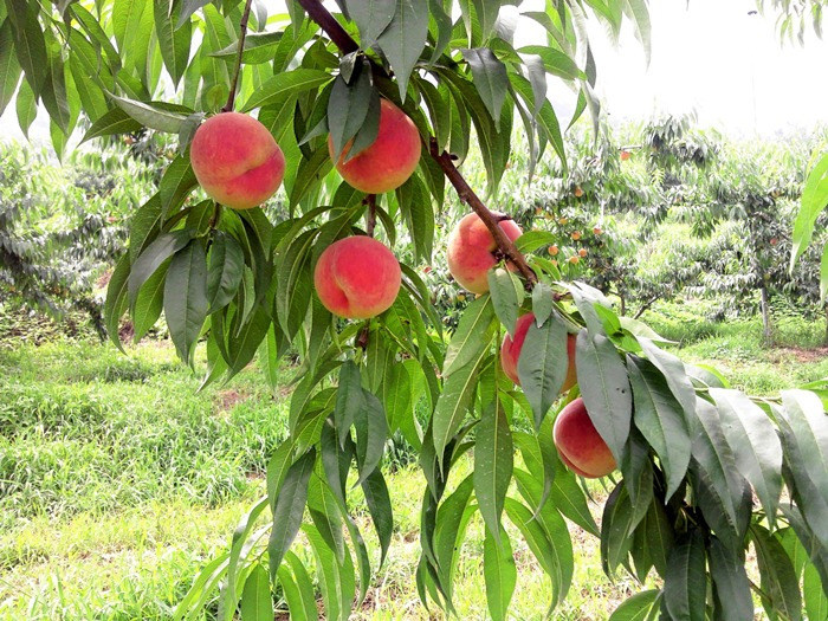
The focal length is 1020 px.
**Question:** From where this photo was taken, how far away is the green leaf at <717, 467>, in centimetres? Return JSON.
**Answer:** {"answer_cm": 78.1}

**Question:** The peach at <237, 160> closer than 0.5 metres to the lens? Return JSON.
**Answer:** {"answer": false}

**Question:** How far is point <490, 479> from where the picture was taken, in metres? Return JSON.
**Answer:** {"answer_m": 0.851}

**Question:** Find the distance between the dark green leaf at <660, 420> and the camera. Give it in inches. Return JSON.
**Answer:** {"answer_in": 30.6}

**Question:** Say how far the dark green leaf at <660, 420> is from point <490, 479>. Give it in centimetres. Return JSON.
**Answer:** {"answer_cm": 15.5}

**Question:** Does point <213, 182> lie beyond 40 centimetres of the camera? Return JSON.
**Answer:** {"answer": true}

